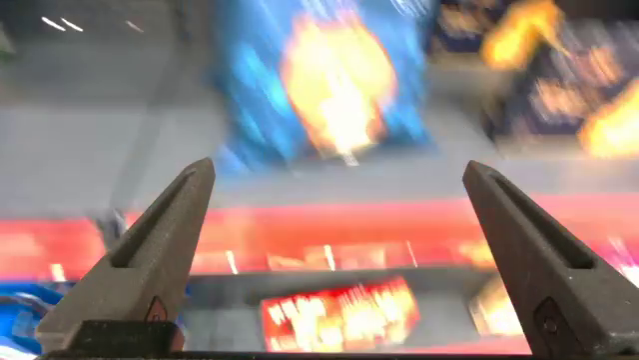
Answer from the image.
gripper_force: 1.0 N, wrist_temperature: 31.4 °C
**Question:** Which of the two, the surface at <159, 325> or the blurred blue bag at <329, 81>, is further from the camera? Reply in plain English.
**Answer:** That's the blurred blue bag at <329, 81>.

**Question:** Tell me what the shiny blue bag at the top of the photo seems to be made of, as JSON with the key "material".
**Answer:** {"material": "plastic or foil"}

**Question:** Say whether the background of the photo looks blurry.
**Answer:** Yes, the background looks blurry.

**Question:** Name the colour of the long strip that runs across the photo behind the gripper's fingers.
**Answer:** Red

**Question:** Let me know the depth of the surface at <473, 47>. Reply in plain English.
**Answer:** Its depth is about 446 millimeters.

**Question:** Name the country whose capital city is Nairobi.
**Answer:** Nairobi is the capital of Kenya.

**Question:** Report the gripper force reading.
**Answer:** 1.0 N

